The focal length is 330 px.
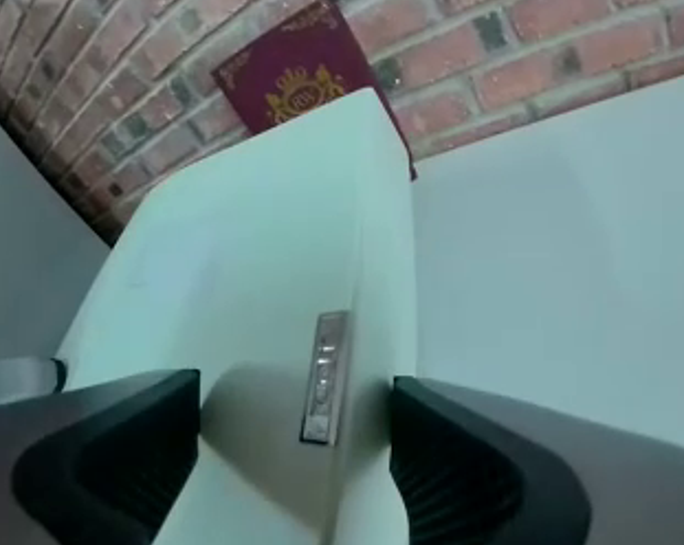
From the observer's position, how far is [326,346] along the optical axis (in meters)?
0.092

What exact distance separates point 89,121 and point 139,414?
58.4 centimetres

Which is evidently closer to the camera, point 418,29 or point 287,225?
point 287,225

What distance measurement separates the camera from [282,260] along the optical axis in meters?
0.106

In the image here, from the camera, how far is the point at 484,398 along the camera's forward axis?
7.6 centimetres

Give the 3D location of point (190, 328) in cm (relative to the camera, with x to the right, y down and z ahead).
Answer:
(-5.2, 2.1, 10.9)

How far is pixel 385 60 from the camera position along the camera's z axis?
31.1 cm

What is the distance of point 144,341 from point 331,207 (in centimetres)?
8.8

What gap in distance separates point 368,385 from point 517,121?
374 mm

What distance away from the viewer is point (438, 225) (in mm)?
338

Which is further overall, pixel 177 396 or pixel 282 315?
pixel 282 315

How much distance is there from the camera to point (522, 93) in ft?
1.029

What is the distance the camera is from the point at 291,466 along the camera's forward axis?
3.14 inches

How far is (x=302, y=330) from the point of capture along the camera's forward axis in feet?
0.319

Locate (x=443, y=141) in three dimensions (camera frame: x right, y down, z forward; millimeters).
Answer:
(125, -153, 374)

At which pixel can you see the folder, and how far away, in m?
[269,297], 0.103 m

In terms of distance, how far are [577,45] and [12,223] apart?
823 millimetres
